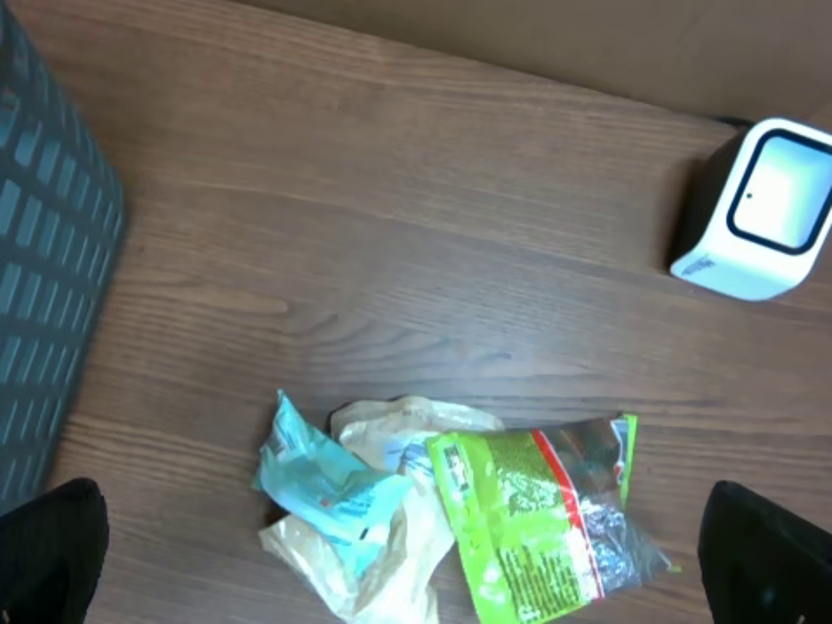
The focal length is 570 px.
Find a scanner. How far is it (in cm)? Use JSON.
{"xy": [767, 205], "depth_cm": 42.7}
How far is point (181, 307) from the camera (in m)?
0.46
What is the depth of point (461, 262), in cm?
47.7
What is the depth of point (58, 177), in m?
0.33
